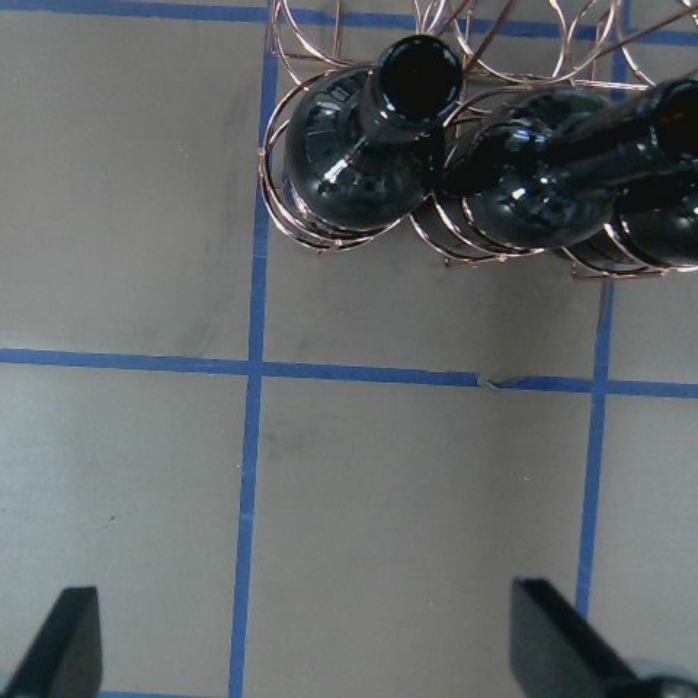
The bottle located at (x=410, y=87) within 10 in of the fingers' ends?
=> Yes.
